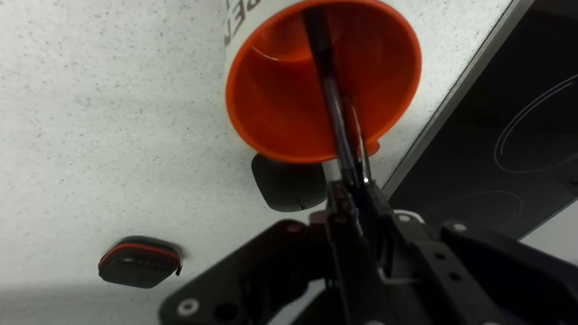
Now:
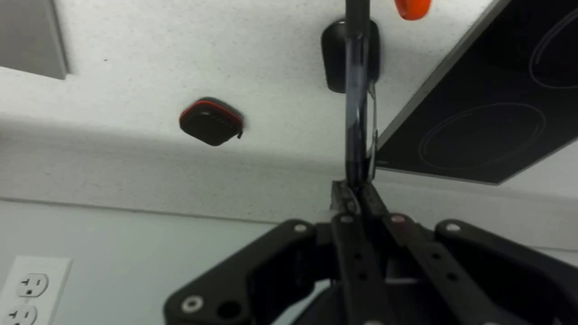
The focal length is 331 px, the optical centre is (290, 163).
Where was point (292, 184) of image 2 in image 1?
hidden
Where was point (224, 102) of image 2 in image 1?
[153, 238]
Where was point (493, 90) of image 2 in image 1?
[460, 183]
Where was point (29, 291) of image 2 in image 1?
out of view
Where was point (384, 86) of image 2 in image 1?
hidden
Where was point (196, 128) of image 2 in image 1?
[120, 276]
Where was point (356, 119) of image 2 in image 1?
moved
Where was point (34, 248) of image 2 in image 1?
out of view
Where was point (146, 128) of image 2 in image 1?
[63, 277]
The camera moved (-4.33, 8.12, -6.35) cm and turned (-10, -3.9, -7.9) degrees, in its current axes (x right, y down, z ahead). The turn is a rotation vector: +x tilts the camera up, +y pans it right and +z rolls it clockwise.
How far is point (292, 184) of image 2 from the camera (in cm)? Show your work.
Match in image 1: hidden, so can't triangulate
Estimated depth: about 60.3 cm
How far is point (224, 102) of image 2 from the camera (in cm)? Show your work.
Match in image 1: (153, 238)
Lens distortion: small
Without the rotation = (153, 238) rotated by (10, 3.9, 7.9) degrees = (176, 161)
Parallax in y = 161 - 102 = 59 px
Pixels from centre = 161 - 163 = -2 px
Depth = (focal length * move down - pixels from centre * move ahead) / parallax = (331 * 8.12 - (-2) * (-6.35)) / 59 = (2687.72 - 12.7) / 59 = 2675.02 / 59 = 45.3 cm
